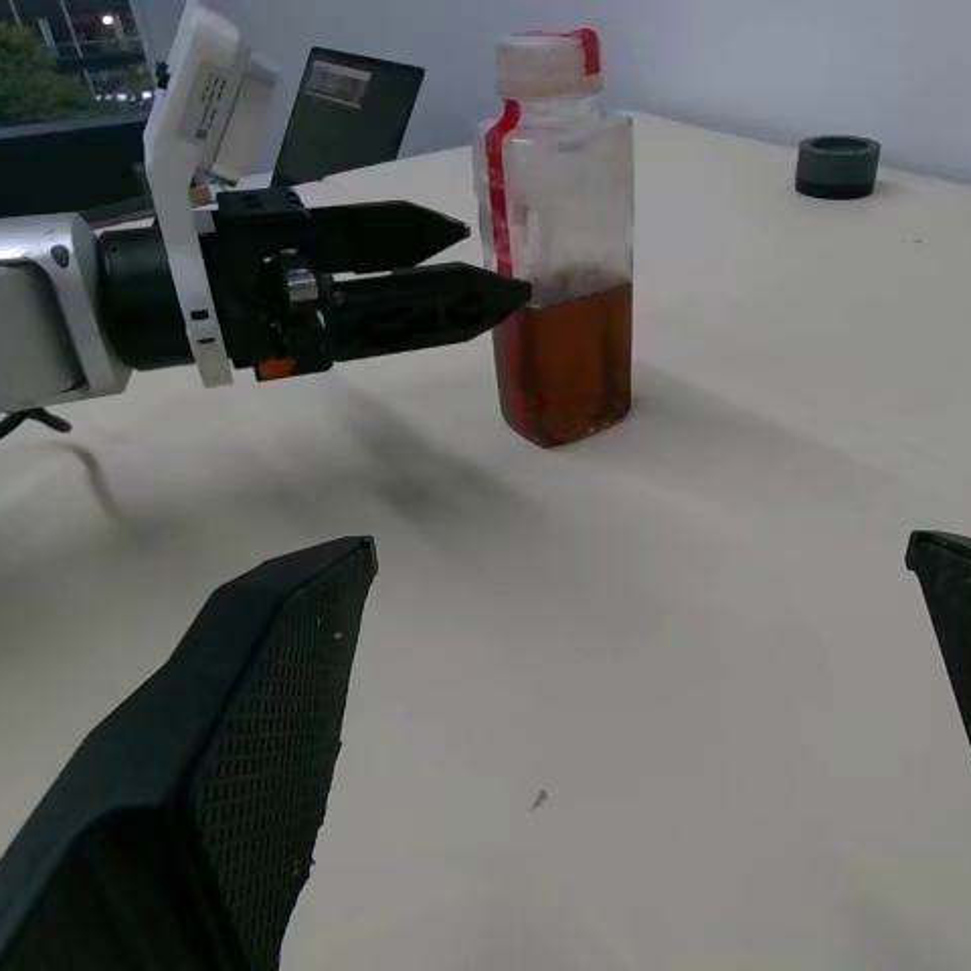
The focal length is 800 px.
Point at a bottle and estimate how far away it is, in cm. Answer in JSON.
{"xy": [555, 160], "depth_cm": 30.6}
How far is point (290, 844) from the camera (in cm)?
7.2
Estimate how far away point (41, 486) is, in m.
0.38
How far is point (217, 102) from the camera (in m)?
0.24
